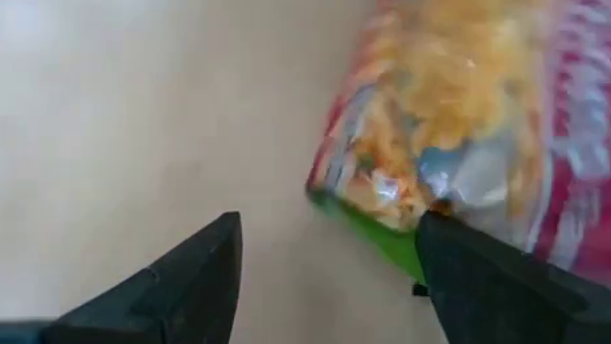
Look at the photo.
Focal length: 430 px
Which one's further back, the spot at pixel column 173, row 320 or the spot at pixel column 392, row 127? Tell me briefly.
The spot at pixel column 392, row 127, by depth.
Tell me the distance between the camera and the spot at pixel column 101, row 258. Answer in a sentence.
I'd estimate 11.5 cm.
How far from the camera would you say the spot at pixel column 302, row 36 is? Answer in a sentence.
Its depth is about 12.8 cm.
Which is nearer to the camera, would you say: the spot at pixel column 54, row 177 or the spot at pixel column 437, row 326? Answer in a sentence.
The spot at pixel column 437, row 326 is closer to the camera.
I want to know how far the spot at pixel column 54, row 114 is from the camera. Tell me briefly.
Somewhere near 13.1 cm.
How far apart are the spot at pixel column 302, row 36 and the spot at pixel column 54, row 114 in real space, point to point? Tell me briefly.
Around 8.1 cm.
